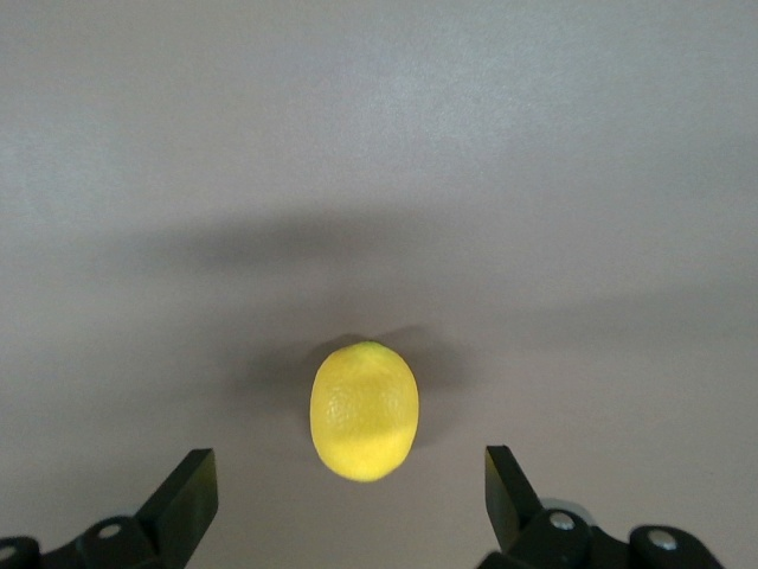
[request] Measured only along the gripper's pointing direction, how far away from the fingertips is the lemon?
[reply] Approx. 0.081 metres.
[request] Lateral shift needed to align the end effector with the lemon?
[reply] Roughly 0.002 metres right for the lemon.
